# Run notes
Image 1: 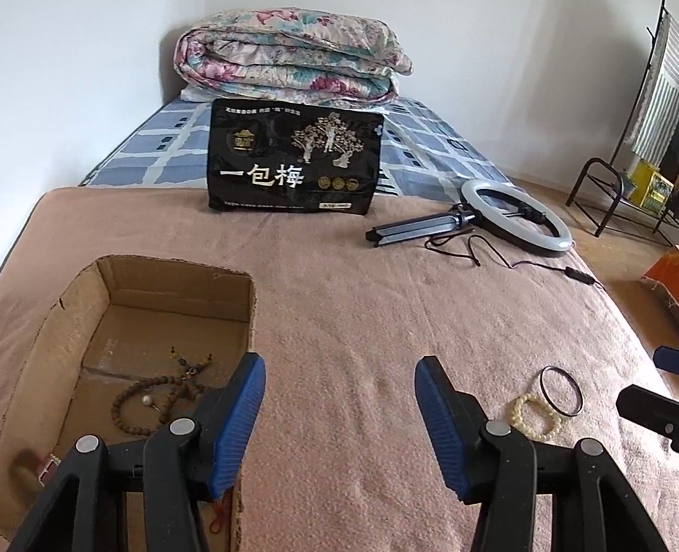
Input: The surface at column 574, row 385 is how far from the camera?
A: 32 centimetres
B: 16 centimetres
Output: A: 32 centimetres
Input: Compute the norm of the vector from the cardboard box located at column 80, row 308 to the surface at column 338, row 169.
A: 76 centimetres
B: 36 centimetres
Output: B: 36 centimetres
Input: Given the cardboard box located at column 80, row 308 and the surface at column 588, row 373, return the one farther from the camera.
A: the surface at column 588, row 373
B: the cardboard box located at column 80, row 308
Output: A: the surface at column 588, row 373
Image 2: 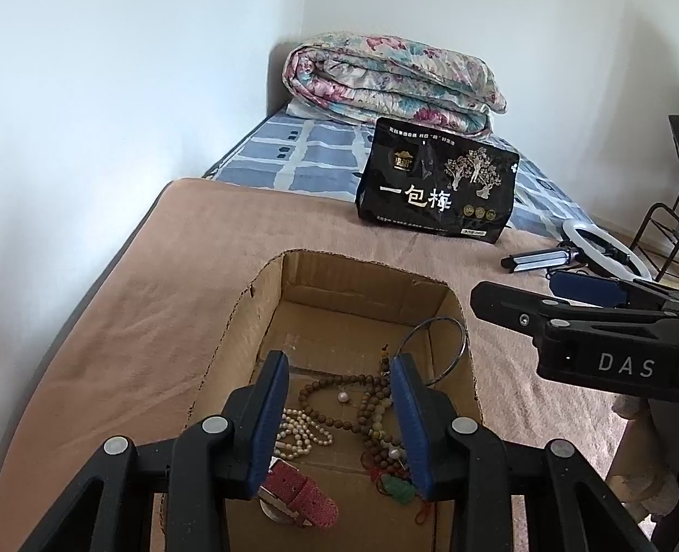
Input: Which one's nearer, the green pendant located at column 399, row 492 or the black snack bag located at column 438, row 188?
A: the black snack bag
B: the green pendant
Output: B: the green pendant
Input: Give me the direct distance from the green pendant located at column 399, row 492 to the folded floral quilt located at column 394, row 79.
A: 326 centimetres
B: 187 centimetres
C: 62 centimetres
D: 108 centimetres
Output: D: 108 centimetres
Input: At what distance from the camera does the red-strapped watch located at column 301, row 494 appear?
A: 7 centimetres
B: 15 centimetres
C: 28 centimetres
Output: B: 15 centimetres
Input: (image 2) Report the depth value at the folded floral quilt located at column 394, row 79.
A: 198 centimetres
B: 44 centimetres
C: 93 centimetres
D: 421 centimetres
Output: C: 93 centimetres
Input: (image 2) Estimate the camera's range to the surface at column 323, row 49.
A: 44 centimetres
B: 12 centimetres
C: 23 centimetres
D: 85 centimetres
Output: D: 85 centimetres
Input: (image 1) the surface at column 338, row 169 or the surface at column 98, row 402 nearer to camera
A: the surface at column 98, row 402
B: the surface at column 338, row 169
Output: A: the surface at column 98, row 402
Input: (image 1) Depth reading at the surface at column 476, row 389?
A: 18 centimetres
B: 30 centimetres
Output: B: 30 centimetres
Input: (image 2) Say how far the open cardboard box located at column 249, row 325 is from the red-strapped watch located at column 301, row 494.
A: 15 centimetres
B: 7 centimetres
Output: A: 15 centimetres
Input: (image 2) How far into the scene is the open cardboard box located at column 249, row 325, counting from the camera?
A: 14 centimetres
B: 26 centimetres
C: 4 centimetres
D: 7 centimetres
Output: B: 26 centimetres
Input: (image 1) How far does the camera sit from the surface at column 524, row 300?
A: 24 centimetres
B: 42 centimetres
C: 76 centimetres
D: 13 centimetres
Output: B: 42 centimetres
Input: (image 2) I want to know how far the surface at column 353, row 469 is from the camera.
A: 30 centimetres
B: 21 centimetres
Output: B: 21 centimetres
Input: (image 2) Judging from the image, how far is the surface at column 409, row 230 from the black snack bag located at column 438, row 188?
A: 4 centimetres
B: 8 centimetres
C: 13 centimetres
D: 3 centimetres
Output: B: 8 centimetres
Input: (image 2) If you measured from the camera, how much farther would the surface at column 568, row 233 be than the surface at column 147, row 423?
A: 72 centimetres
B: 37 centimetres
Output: B: 37 centimetres
